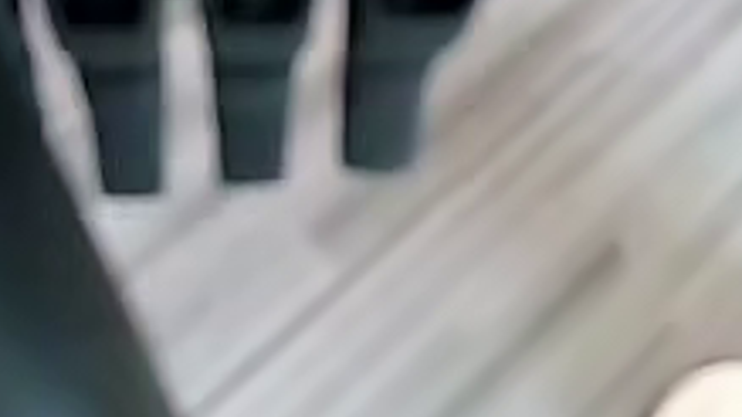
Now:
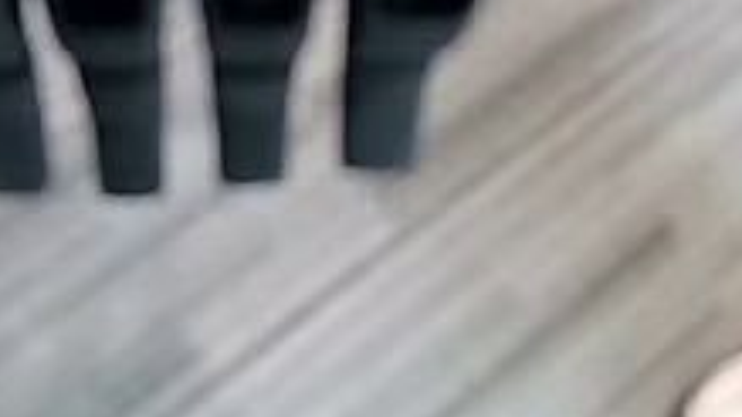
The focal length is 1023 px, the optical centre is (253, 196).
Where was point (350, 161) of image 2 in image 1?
on the gripper
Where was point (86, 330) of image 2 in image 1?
hidden
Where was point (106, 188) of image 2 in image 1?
on the gripper
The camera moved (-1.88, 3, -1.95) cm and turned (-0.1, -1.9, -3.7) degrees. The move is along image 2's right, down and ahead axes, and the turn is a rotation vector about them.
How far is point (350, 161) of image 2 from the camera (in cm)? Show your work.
Match in image 1: it moves with the camera, so can't triangulate
Depth by eye: about 14.5 cm
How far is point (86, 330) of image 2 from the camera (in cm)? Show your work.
Match in image 1: hidden, so can't triangulate
Depth by eye: about 60.2 cm
